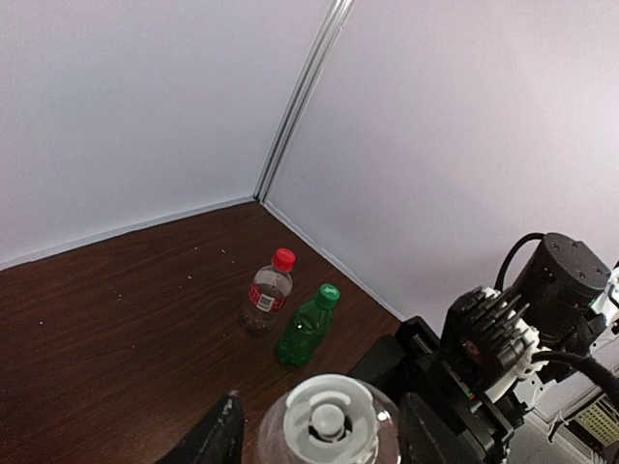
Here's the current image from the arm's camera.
1. Reading the camera's view from left to right, is the gripper reached before the red cap at column 284, row 258?
A. no
B. yes
A
2. Viewing the camera frame through a mirror by mistake, on which side of the gripper would the small red-labelled bottle at column 272, row 285 seem to be, right or left?
A. right
B. left
A
